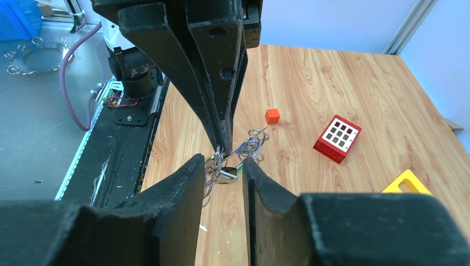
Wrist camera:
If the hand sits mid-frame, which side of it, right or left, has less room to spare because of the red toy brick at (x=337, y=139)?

right

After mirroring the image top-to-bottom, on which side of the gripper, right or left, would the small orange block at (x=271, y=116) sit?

right

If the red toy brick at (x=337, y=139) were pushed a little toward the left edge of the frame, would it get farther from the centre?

no

